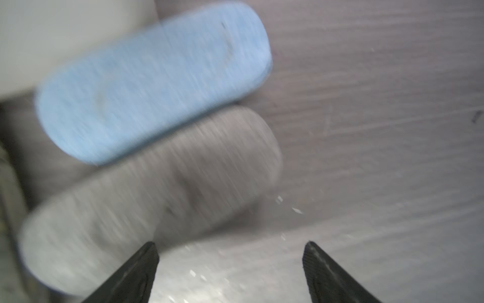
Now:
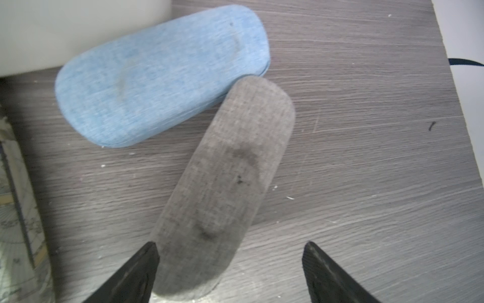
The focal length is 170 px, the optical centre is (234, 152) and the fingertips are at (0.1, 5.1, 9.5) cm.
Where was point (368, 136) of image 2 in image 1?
[392, 134]
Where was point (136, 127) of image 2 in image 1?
[116, 142]
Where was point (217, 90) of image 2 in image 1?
[206, 99]
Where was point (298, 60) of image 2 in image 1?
[304, 52]
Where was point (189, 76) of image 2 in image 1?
[175, 86]
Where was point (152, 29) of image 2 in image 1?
[134, 37]
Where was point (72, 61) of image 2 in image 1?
[52, 77]
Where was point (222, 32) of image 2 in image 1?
[213, 35]
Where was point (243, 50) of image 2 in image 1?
[237, 53]
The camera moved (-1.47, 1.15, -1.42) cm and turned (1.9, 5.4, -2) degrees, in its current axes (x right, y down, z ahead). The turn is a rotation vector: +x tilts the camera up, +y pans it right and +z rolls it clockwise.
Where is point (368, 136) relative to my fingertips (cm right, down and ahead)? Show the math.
Same point in image 1: (392, 134)
Lens distortion: small
With the camera's turn undone = (392, 134) rotated by (-1.9, -5.4, 2) degrees = (365, 146)
Parallax in y = 146 - 136 = 10 px
Pixels from centre = 146 - 152 = -6 px
Depth = (focal length * move down - pixels from centre * move ahead) / parallax = (170 * 1.15 - (-6) * (-1.42)) / 10 = (195.5 - 8.52) / 10 = 186.98 / 10 = 18.7 cm
Right of the camera = (x - centre x) * depth / focal length = (368 - 234) * 18.7 / 170 = 14.7 cm
Down from the camera = (y - centre y) * depth / focal length = (136 - 152) * 18.7 / 170 = -1.8 cm
From the fingertips = (right, down, depth) - fingertips = (14.7, -1.8, 18.7) - (0.1, 5.1, 9.5) = (14.6, -6.9, 9.2) cm
Between the fingers? no
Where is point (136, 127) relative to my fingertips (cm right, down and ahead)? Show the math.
Same point in image 1: (116, 142)
Lens distortion: small
With the camera's turn undone = (116, 142) rotated by (-1.9, -5.4, 2) degrees = (91, 142)
Parallax in x = 91 - 136 = -45 px
Pixels from centre = 91 - 234 = -143 px
Depth = (focal length * move right - pixels from centre * move ahead) / parallax = (170 * (-1.47) - (-143) * (-1.42)) / (-45) = (-249.9 - 203.06) / (-45) = -452.96 / (-45) = 10.1 cm
Right of the camera = (x - centre x) * depth / focal length = (136 - 234) * 10.1 / 170 = -5.8 cm
Down from the camera = (y - centre y) * depth / focal length = (127 - 152) * 10.1 / 170 = -1.5 cm
From the fingertips = (right, down, depth) - fingertips = (-5.8, -1.5, 10.1) - (0.1, 5.1, 9.5) = (-5.9, -6.6, 0.6) cm
Between the fingers? no
